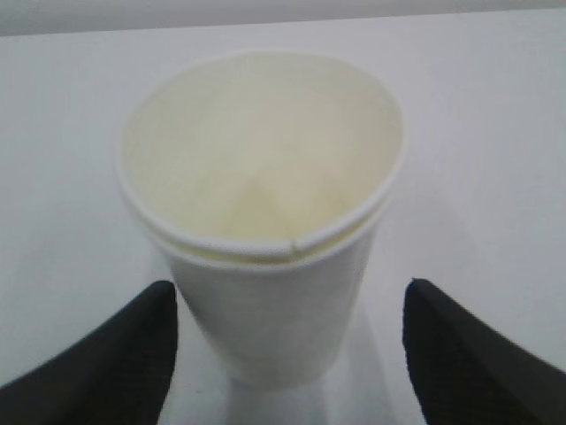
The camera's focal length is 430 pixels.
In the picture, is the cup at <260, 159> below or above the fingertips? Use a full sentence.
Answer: In the picture, the cup at <260, 159> is above the fingertips.
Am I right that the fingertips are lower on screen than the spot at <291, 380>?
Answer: No.
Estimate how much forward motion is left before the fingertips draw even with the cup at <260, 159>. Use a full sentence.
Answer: The approach depth from the fingertips to the cup at <260, 159> is about 1.7 in.
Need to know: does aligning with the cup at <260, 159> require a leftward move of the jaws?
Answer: yes
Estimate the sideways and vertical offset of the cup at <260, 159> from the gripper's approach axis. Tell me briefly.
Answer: Shift 0.4 in to the left and 1.2 in up.
